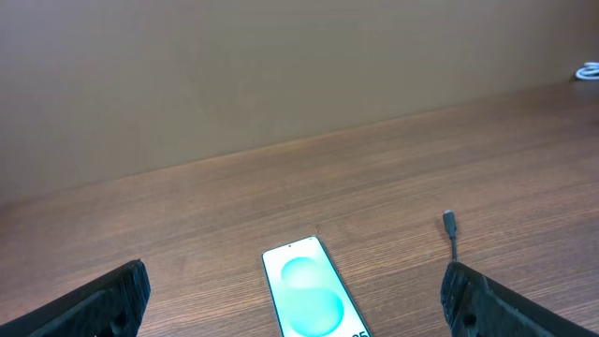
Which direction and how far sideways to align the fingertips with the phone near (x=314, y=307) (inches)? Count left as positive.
-0.6

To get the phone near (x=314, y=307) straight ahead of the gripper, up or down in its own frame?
down

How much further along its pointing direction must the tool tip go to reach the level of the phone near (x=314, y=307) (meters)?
0.122

